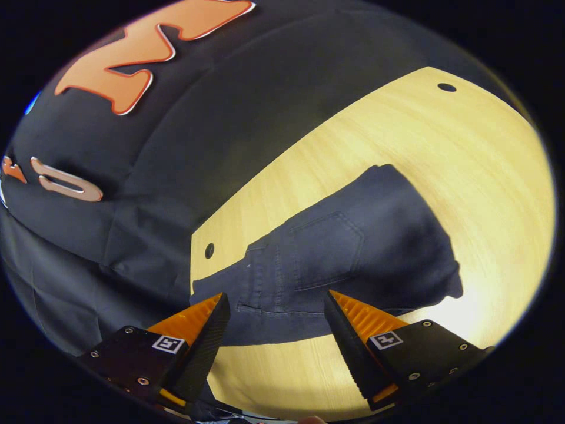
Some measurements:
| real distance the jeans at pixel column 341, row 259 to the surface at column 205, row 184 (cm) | 41.1 |
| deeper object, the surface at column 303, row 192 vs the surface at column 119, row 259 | surface at column 119, row 259 |
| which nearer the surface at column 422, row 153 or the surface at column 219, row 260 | surface at column 422, row 153 |
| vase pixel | vase not visible |
